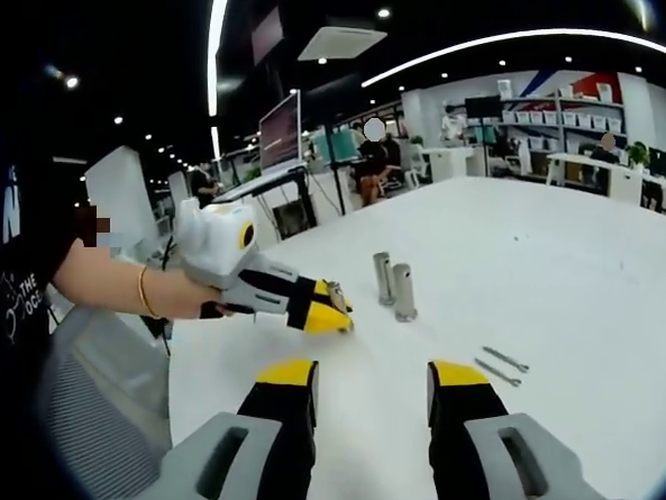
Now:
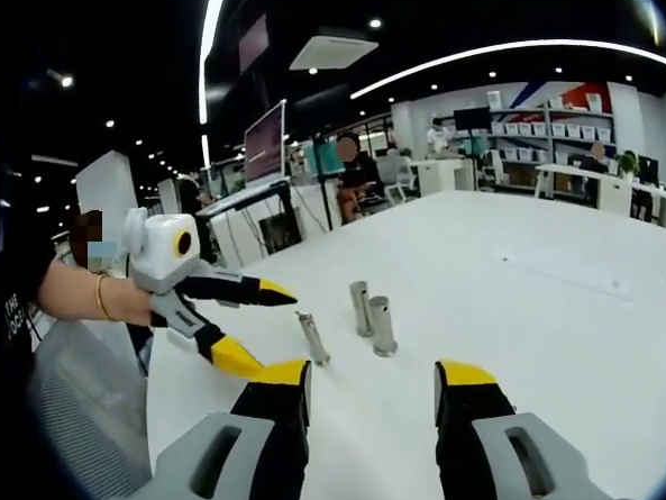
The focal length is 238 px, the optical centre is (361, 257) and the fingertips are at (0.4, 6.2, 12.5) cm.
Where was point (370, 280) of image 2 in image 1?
[390, 252]
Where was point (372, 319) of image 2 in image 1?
[394, 287]
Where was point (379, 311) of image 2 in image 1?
[401, 277]
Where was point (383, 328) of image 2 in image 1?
[405, 294]
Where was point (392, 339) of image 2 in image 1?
[412, 306]
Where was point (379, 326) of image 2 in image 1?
[400, 292]
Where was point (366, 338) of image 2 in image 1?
[388, 307]
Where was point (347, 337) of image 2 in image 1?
[371, 305]
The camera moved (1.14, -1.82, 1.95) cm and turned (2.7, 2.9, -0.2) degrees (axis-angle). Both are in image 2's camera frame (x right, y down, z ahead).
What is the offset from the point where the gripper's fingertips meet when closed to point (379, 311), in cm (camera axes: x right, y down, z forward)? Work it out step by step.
Same point in image 1: (401, 277)
Lens distortion: small
Without the rotation = (401, 277) rotated by (-2.7, -2.9, 0.2) degrees = (389, 288)
Shift in y = 288 - 311 = -23 px
Pixels from centre = 288 - 257 = 31 px
Depth = (focal length * move down - pixels from centre * move ahead) / shift = (238 * (-1.82) - 31 * 1.95) / (-23) = (-433.16 - 60.45) / (-23) = -493.61 / (-23) = 21.5 cm
Right of the camera = (x - centre x) * depth / focal length = (379 - 361) * 21.5 / 238 = 1.6 cm
Down from the camera = (y - centre y) * depth / focal length = (311 - 257) * 21.5 / 238 = 4.9 cm
From the fingertips = (right, down, depth) - fingertips = (1.6, 4.9, 21.5) - (0.4, 6.2, 12.5) = (1.2, -1.3, 9.0) cm
Between the fingers? no
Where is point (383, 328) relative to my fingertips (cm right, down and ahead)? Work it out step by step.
Same point in image 1: (405, 294)
Lens distortion: small
Without the rotation = (405, 294) rotated by (-2.7, -2.9, 0.2) degrees = (393, 305)
Shift in y = 305 - 328 = -23 px
Pixels from centre = 305 - 257 = 48 px
Depth = (focal length * move down - pixels from centre * move ahead) / shift = (238 * (-1.82) - 48 * 1.95) / (-23) = (-433.16 - 93.6) / (-23) = -526.76 / (-23) = 22.9 cm
Right of the camera ≈ 2.3 cm
Down from the camera ≈ 7.1 cm
From the fingertips = (right, down, depth) - fingertips = (2.3, 7.1, 22.9) - (0.4, 6.2, 12.5) = (1.9, 0.9, 10.4) cm
Between the fingers? no
